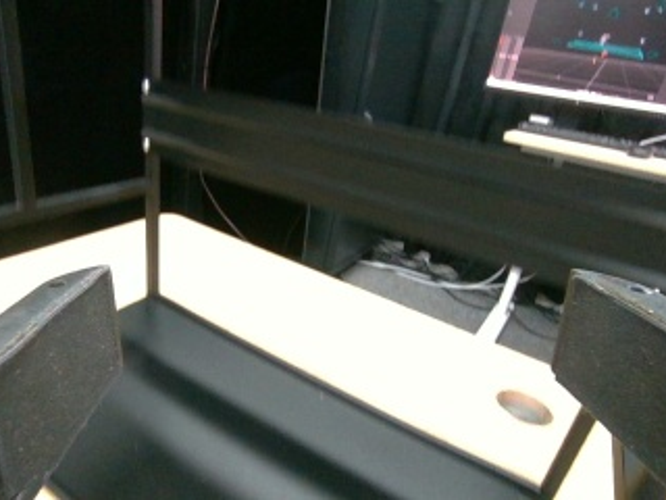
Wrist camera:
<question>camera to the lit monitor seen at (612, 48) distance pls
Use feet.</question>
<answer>4.9ft</answer>
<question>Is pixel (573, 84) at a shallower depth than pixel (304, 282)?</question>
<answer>No</answer>
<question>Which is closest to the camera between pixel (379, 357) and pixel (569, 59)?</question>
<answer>Pixel (379, 357)</answer>
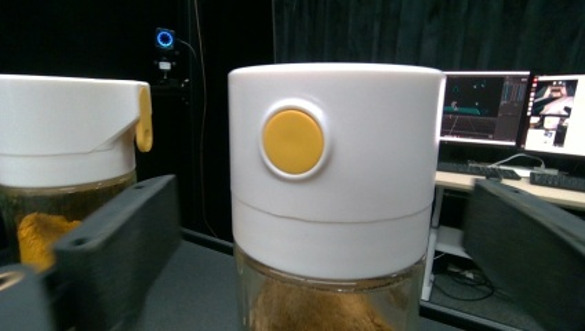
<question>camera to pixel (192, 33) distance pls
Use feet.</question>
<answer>4.0ft</answer>
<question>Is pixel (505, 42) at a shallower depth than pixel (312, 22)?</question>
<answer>Yes</answer>
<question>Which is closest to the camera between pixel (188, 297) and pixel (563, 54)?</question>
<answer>Pixel (188, 297)</answer>
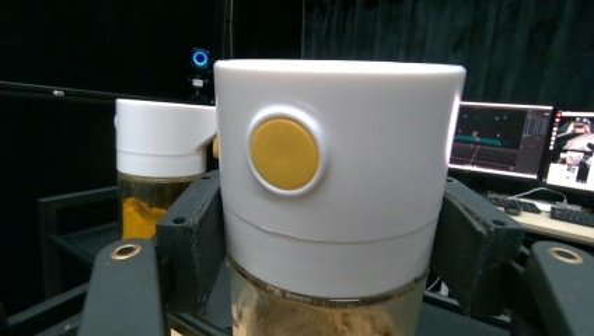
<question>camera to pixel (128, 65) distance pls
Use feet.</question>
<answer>3.3ft</answer>
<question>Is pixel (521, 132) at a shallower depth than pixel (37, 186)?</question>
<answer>No</answer>
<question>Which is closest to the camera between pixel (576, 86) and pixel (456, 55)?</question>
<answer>Pixel (576, 86)</answer>
